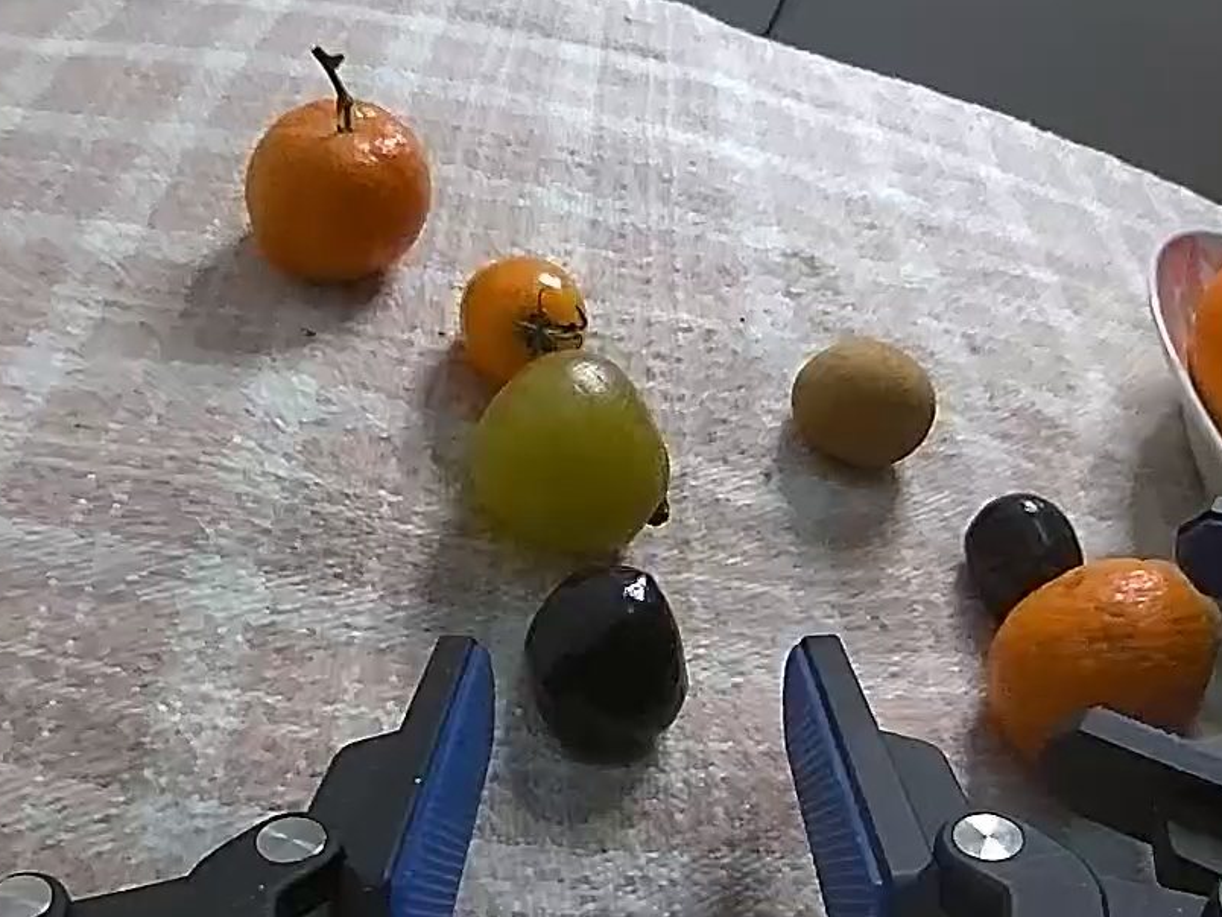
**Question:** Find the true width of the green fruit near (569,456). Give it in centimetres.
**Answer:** 2.9

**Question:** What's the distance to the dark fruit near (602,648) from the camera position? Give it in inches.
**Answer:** 4.8

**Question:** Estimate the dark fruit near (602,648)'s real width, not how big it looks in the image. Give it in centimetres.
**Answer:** 2.1

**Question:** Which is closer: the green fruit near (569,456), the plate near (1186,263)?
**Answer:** green fruit

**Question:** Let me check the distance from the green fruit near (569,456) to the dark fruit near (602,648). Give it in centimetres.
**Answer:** 3.1

